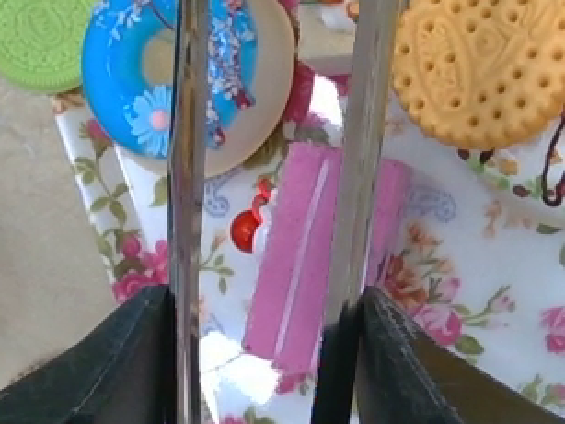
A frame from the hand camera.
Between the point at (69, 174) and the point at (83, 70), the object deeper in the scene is the point at (69, 174).
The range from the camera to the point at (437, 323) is 22.4 centimetres.
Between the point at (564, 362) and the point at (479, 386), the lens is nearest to the point at (479, 386).
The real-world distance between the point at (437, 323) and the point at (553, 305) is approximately 3.4 centimetres.
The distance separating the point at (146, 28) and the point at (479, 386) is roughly 16.4 centimetres.
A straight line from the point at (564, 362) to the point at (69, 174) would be 18.0 centimetres long.
